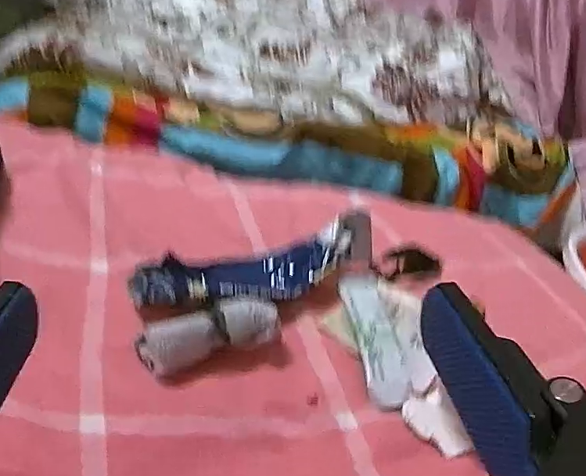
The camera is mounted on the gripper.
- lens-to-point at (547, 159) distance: 86.6cm
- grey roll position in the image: (211, 332)
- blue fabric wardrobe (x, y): not visible
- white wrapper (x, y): (387, 341)
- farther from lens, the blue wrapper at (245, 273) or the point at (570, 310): the point at (570, 310)
